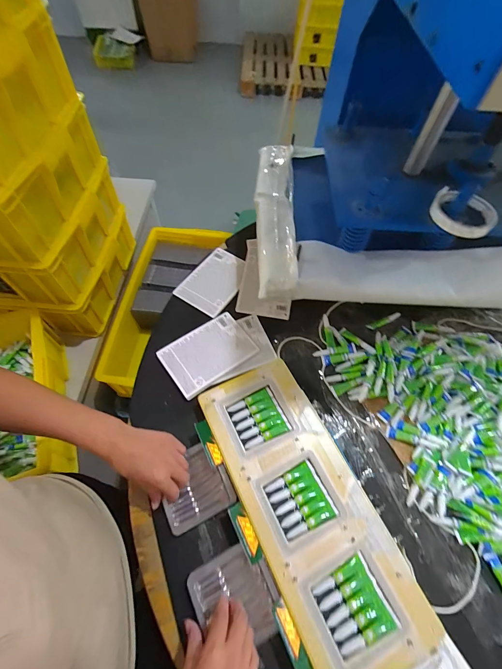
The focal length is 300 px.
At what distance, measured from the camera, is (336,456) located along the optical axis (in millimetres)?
482

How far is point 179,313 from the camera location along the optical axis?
0.645 m

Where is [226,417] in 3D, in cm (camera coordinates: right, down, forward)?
(-4.2, 13.9, 50.6)

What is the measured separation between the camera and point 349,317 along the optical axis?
0.650 m

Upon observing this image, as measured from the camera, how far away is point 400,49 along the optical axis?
0.641m

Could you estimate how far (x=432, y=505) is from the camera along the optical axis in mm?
474

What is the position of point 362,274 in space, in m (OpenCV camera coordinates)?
(0.186, -0.100, 0.505)

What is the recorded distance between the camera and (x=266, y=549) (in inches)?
16.60

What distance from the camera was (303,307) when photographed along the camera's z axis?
2.135ft

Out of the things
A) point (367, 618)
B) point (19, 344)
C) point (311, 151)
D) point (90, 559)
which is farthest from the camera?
point (19, 344)

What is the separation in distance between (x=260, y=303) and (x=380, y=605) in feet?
1.714

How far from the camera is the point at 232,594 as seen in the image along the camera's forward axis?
1.330 feet

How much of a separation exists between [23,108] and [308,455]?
2.376ft

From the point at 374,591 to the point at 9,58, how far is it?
916mm

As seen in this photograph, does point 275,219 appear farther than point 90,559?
Yes

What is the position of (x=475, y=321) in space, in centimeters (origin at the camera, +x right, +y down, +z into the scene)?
(48.3, -2.9, 65.4)

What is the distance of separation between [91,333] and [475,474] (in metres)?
0.882

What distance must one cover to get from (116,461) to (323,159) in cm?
68.6

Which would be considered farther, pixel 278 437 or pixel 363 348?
pixel 363 348

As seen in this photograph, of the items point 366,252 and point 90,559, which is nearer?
point 90,559

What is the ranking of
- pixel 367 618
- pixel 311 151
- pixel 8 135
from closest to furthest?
1. pixel 367 618
2. pixel 8 135
3. pixel 311 151

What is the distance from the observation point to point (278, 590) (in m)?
0.400
